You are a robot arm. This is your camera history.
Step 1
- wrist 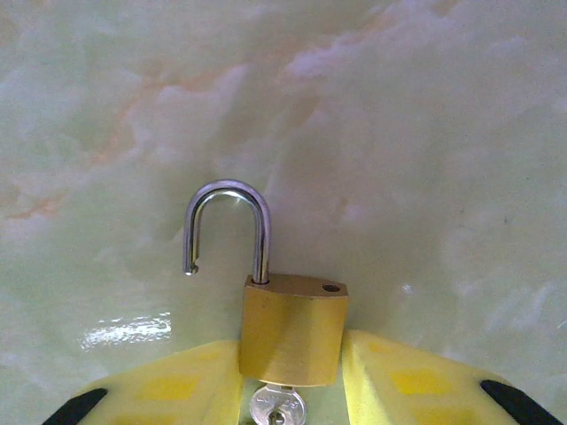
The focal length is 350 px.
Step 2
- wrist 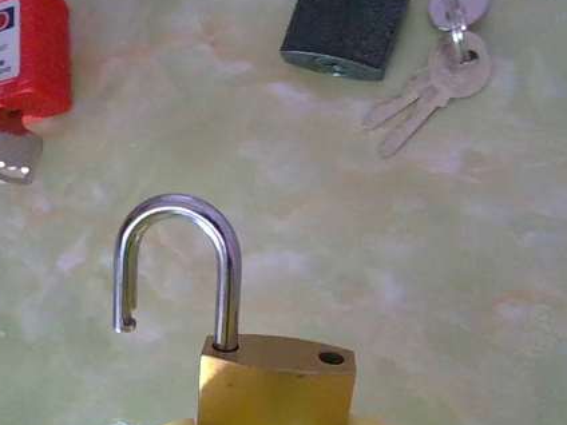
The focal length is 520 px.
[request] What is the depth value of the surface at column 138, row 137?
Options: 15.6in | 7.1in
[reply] 7.1in
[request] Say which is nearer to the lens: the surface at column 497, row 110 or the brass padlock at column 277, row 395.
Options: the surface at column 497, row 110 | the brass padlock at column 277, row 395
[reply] the brass padlock at column 277, row 395
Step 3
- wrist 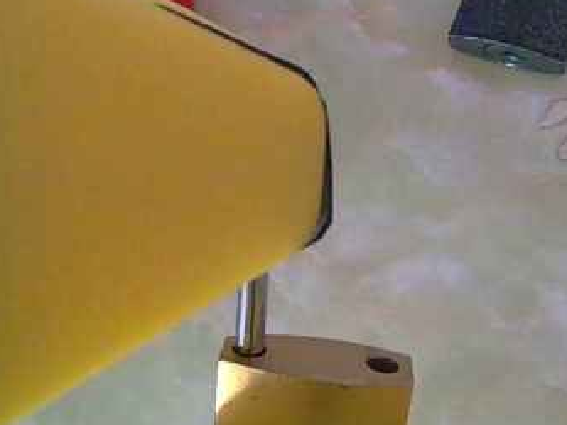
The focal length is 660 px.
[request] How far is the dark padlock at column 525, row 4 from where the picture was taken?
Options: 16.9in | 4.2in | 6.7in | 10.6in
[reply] 6.7in
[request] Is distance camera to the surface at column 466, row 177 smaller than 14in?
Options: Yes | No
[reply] Yes
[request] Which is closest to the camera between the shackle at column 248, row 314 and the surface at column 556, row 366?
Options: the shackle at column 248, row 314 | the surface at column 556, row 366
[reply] the shackle at column 248, row 314
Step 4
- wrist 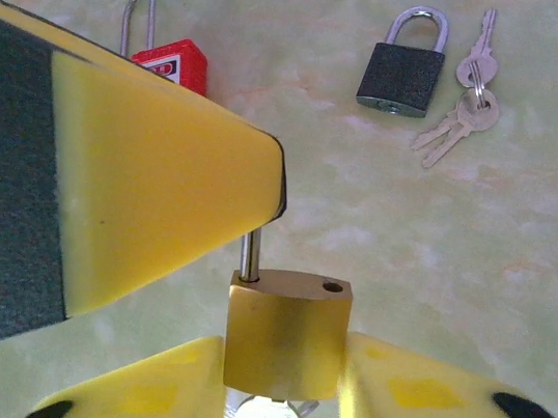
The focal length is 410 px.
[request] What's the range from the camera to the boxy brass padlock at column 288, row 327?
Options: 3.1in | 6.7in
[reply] 3.1in
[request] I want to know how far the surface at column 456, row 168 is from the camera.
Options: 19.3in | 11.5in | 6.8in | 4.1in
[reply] 6.8in
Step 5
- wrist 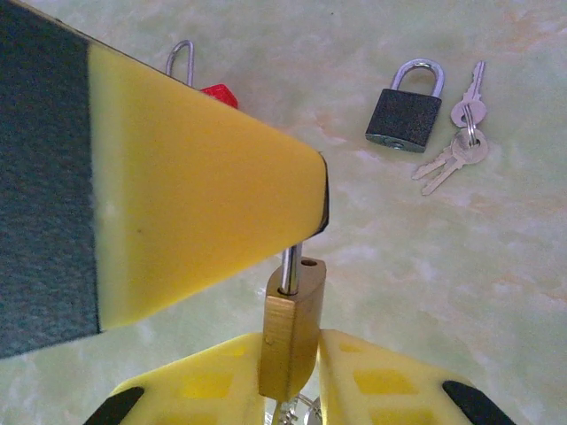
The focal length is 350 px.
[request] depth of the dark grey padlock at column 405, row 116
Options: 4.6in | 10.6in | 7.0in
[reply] 7.0in
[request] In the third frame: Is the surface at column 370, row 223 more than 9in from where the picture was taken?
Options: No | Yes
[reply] No
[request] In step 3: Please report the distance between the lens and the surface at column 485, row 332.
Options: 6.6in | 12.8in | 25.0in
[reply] 6.6in
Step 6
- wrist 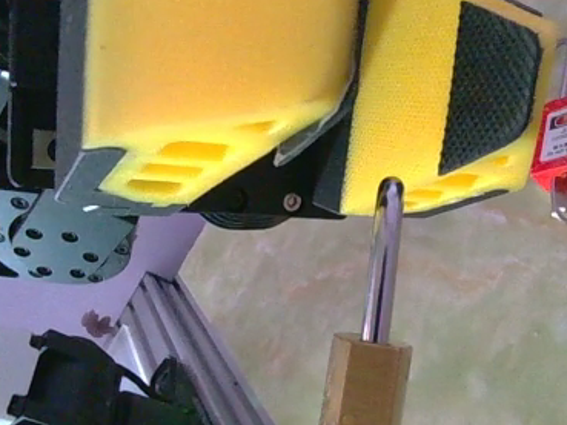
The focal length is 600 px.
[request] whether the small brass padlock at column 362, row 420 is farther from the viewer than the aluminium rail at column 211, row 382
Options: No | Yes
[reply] No
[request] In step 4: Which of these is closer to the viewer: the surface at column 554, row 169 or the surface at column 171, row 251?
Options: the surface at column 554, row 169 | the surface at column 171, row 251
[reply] the surface at column 171, row 251
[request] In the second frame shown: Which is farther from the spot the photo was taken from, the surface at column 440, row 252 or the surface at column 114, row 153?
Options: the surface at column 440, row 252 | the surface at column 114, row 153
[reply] the surface at column 114, row 153
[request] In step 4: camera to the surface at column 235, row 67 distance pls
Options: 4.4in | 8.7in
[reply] 8.7in
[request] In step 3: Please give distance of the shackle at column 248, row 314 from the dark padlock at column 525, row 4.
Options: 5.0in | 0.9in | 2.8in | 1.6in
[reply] 5.0in
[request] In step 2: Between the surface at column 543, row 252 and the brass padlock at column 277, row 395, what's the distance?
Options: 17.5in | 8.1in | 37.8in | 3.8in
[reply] 3.8in
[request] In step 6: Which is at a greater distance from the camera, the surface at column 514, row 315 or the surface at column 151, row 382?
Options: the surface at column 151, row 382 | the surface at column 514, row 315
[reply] the surface at column 151, row 382
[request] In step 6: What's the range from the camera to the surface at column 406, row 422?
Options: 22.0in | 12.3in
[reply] 12.3in
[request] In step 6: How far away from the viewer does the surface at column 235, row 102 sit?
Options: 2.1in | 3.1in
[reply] 3.1in
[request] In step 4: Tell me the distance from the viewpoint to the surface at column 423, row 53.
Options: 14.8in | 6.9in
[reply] 6.9in
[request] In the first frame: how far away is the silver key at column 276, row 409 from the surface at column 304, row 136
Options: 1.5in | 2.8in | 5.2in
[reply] 2.8in
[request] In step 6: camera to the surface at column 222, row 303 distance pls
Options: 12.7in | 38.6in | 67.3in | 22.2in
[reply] 22.2in
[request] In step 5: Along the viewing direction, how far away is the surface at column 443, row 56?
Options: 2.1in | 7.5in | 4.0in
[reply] 7.5in
